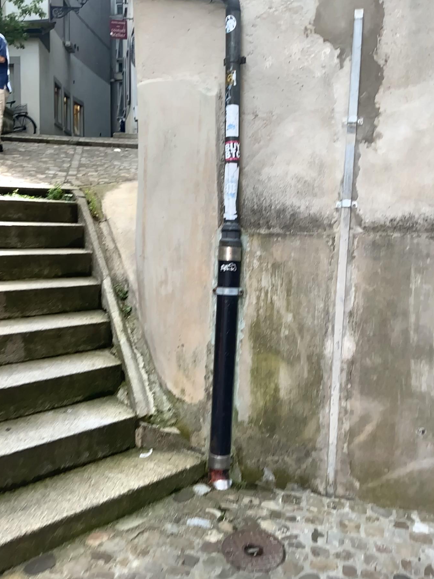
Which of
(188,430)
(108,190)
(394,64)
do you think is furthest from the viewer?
(108,190)

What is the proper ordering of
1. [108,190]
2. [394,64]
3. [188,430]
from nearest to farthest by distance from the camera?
[394,64]
[188,430]
[108,190]

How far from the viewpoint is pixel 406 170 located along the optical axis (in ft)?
7.98

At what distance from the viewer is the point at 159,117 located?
2.77m

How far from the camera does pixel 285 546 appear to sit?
212 centimetres

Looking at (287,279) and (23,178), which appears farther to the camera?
(23,178)

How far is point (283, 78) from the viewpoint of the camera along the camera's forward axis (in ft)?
8.45

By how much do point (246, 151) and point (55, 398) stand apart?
1631 mm

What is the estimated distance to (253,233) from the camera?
8.63 feet

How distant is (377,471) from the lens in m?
2.48

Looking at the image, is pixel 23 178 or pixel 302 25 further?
pixel 23 178

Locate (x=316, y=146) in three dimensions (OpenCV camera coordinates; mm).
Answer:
(497, -711, 2562)

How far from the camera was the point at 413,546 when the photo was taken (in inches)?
84.0

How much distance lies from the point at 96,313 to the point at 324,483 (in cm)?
170

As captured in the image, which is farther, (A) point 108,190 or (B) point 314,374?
(A) point 108,190

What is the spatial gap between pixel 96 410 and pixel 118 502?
55cm

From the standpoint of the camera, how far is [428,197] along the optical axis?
2.40 m

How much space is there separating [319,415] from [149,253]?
4.05ft

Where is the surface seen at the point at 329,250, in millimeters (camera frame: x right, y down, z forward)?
(549, -190, 2525)

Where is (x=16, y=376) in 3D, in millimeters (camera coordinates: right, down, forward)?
(-1035, 450, 2676)

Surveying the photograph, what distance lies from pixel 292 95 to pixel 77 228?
85.8 inches

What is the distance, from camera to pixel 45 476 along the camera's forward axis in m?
2.38

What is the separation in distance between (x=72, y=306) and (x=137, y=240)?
778 mm
